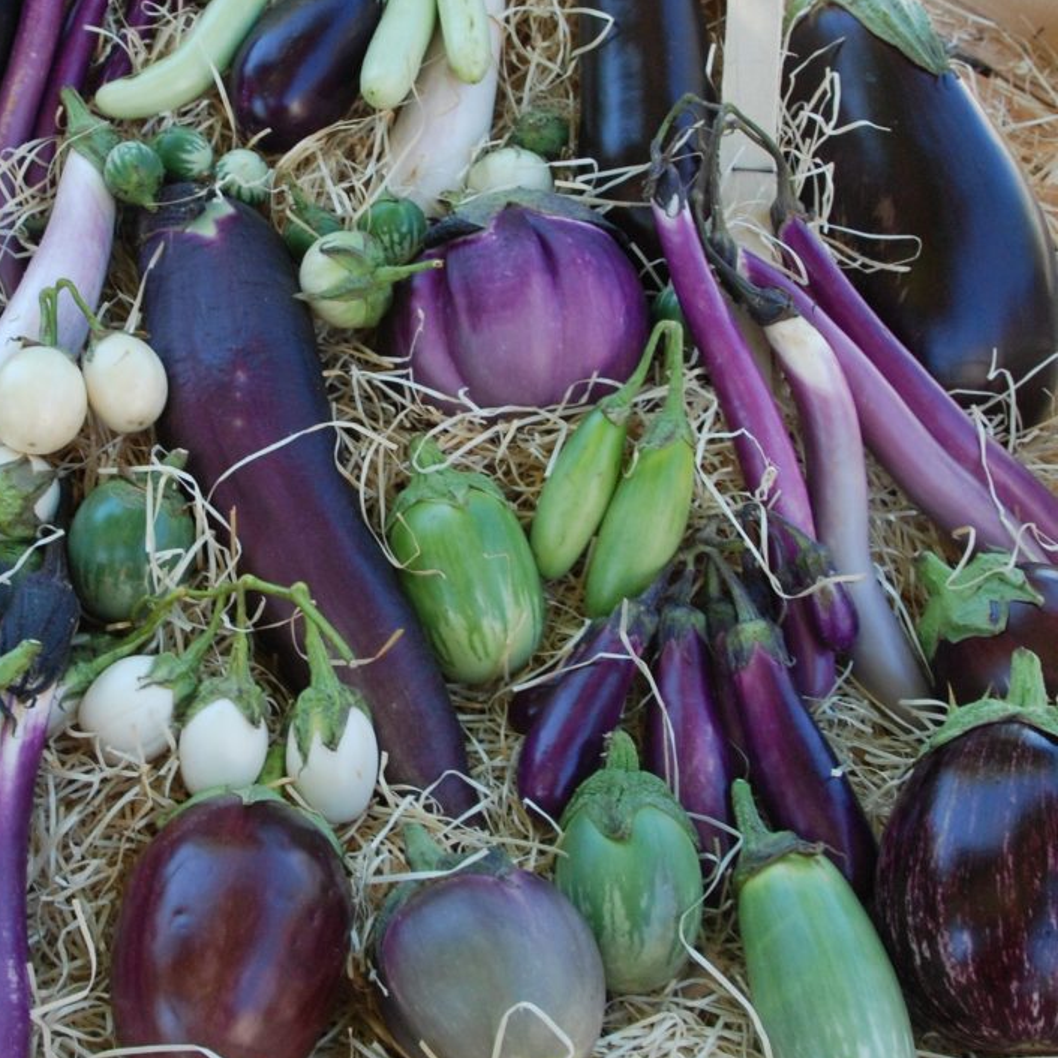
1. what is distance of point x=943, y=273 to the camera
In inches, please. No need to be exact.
Approx. 39 inches.
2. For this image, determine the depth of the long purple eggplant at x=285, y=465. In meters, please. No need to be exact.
Approx. 0.90 meters.
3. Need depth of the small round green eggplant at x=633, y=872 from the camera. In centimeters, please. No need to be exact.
Approx. 79 centimeters.
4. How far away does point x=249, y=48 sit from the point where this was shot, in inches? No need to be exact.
Approx. 39 inches.
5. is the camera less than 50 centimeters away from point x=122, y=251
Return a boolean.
False
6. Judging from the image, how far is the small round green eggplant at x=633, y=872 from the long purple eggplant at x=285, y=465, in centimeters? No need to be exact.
Approx. 23 centimeters.
